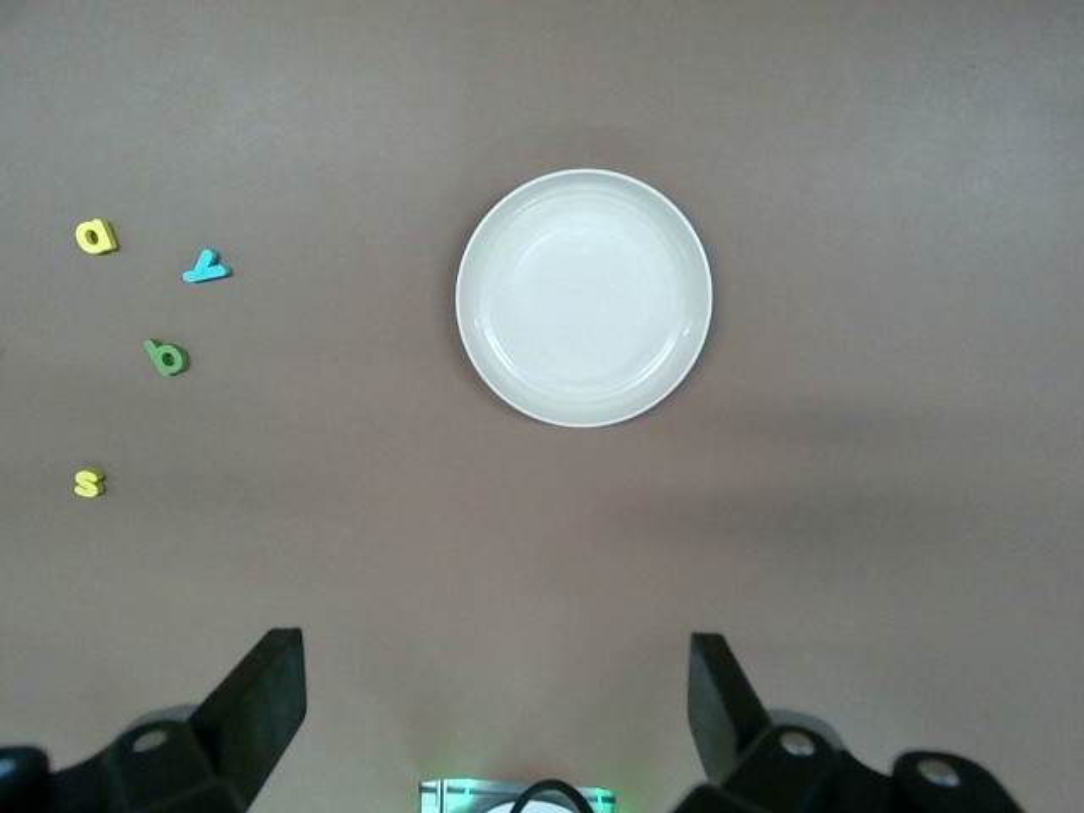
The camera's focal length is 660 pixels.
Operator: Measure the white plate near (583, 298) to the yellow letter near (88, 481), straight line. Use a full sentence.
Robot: Between the white plate near (583, 298) and the yellow letter near (88, 481), the distance is 45.8 cm.
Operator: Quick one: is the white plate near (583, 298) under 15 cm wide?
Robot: no
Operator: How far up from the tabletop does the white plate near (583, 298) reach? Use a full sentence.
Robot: The white plate near (583, 298) rises 2.0 cm from the tabletop.
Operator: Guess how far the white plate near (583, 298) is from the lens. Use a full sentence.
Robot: The white plate near (583, 298) has a depth from the camera of 52.6 cm.
